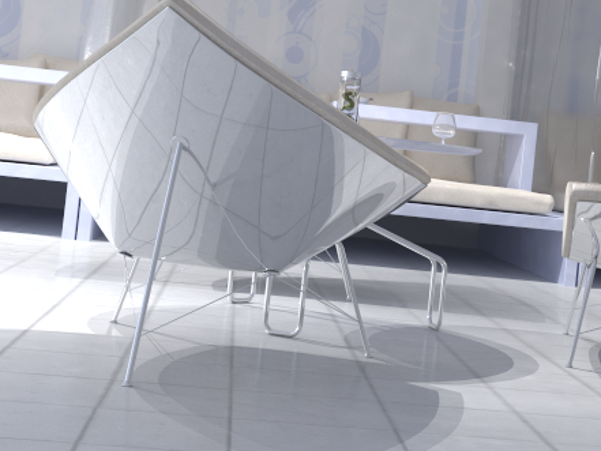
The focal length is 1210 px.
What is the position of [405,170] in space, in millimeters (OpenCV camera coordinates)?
(225, -117, 2584)

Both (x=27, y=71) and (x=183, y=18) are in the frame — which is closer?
(x=183, y=18)

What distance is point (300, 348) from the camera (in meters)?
2.98

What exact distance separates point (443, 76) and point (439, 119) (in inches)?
169

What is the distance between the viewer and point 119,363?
257cm

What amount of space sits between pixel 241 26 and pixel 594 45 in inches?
106

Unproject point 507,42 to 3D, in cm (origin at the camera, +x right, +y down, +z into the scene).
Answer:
(128, -113, 734)

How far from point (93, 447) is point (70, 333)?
1037mm

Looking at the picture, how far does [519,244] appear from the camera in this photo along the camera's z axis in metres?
6.28

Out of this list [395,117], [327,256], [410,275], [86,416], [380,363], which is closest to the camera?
[86,416]

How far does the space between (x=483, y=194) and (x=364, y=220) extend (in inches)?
109

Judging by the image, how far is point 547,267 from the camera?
5698 millimetres

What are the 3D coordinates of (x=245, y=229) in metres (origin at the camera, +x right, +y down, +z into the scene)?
(-0.11, 0.01, 2.55)

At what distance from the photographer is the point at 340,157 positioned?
8.10ft

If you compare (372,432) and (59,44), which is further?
(59,44)

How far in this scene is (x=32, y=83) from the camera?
6.37 meters

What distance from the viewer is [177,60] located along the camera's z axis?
2.36 meters

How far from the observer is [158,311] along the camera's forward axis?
3380 millimetres

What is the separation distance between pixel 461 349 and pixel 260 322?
556 mm

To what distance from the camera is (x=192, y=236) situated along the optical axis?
2588mm

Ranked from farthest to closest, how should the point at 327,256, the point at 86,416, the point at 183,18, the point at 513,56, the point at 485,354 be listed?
the point at 513,56 → the point at 327,256 → the point at 485,354 → the point at 183,18 → the point at 86,416

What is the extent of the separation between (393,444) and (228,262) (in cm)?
69

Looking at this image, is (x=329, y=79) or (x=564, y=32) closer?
(x=564, y=32)
